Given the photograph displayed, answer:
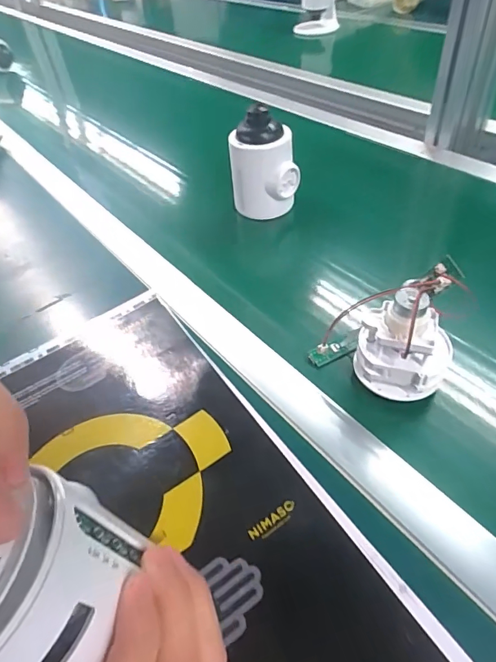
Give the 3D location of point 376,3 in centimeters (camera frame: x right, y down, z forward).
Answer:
(35.8, -91.1, 120.4)

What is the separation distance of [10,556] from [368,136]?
2.356 feet

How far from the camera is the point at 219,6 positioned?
1.641 meters

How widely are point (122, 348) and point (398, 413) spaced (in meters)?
0.258

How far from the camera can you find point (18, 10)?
207.3 centimetres

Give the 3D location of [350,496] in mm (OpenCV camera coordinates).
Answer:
(72, 117, 307)

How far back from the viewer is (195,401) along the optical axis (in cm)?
36.6

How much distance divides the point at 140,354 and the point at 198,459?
0.126 meters

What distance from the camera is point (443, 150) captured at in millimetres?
602

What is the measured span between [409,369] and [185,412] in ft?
0.595

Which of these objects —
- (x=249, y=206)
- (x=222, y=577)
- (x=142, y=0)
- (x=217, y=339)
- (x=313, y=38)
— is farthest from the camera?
(x=142, y=0)

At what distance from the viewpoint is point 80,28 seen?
5.164 ft

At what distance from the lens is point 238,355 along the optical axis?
0.399m

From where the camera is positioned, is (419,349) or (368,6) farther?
(368,6)

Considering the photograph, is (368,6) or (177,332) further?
(368,6)

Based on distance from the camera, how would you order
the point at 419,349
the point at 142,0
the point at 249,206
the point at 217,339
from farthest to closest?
1. the point at 142,0
2. the point at 249,206
3. the point at 217,339
4. the point at 419,349

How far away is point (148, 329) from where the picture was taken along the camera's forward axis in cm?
42.8

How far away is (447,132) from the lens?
2.006 feet

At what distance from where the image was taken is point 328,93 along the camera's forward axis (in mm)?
866

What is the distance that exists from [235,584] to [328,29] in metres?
1.280

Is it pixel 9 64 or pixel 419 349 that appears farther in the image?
pixel 9 64

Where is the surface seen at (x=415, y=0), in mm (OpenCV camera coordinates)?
(424, -838, 1098)

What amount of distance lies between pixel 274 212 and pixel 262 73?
0.657 metres
